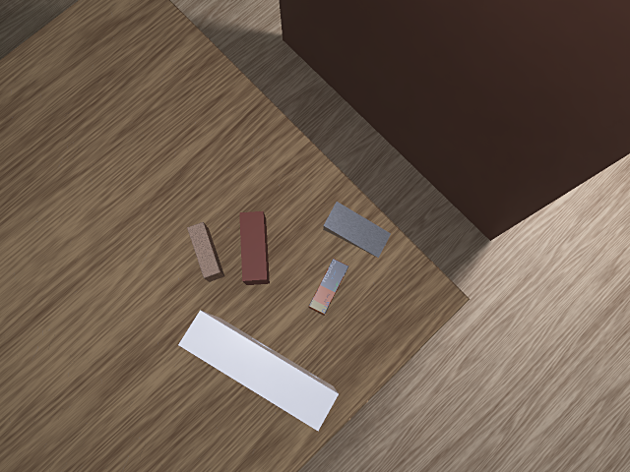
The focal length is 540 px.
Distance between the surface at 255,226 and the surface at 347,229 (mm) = 140 mm
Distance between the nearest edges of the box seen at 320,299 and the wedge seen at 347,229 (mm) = 37 mm
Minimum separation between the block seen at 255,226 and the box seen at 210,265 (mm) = 32 mm
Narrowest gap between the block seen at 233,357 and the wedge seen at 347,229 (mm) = 194 mm
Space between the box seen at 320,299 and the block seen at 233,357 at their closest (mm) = 79 mm
